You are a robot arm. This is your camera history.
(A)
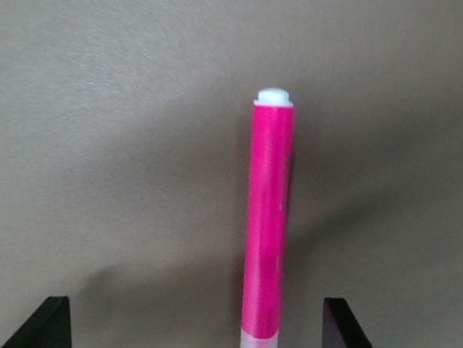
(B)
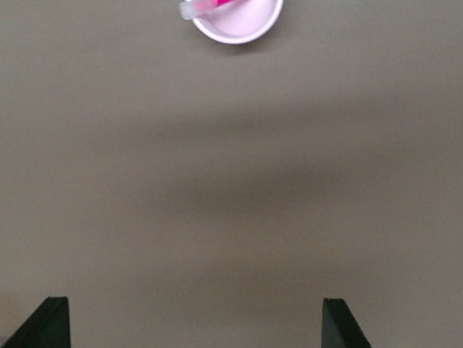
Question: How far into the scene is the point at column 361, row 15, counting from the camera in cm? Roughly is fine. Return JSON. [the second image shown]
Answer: {"value_cm": 45}

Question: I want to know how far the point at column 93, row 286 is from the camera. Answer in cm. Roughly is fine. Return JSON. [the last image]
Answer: {"value_cm": 59}

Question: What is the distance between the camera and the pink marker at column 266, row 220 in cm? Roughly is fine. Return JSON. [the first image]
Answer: {"value_cm": 16}

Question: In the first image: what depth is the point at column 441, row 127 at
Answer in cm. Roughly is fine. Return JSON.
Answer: {"value_cm": 16}

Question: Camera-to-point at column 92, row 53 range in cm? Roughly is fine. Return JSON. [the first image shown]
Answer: {"value_cm": 15}

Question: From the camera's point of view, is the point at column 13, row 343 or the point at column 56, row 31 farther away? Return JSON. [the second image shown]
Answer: {"value": "point at column 56, row 31"}

